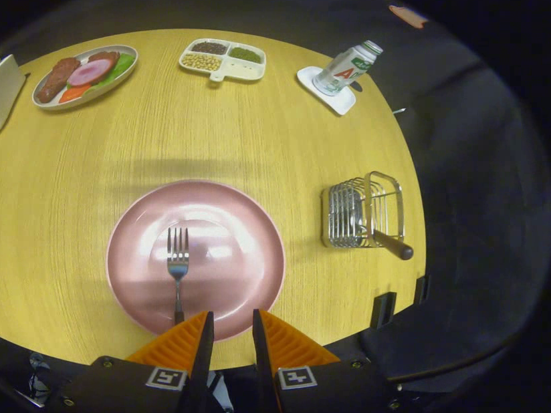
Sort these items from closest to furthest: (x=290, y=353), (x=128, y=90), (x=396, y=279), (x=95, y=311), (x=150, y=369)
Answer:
(x=150, y=369) → (x=290, y=353) → (x=95, y=311) → (x=128, y=90) → (x=396, y=279)

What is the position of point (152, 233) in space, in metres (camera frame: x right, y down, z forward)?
(-0.137, 0.033, 0.215)

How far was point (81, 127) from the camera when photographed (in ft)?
0.672

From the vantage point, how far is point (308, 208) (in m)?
0.321

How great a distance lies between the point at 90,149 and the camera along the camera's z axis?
208 millimetres

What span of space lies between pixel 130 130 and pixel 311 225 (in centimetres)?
30.1

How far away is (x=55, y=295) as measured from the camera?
0.145 meters

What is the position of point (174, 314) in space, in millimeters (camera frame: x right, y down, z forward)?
(-111, 141, 201)

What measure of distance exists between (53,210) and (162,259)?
0.174m

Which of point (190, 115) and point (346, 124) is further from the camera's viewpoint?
point (346, 124)

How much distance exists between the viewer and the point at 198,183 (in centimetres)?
22.9

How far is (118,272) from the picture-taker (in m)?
0.181

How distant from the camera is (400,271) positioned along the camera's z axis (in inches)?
15.77

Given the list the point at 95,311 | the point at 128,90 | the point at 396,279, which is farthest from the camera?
the point at 396,279

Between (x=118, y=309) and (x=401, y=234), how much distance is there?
14.80 inches

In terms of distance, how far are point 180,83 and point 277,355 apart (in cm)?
40.9

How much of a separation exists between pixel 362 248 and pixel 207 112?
35.2cm

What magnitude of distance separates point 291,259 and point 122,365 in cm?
25.7

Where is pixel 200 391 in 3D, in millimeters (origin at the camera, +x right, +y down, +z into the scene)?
(-24, 80, 50)

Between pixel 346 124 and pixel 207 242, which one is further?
pixel 346 124

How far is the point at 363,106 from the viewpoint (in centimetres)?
48.1

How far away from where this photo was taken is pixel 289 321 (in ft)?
0.880

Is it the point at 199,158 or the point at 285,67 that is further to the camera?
the point at 285,67
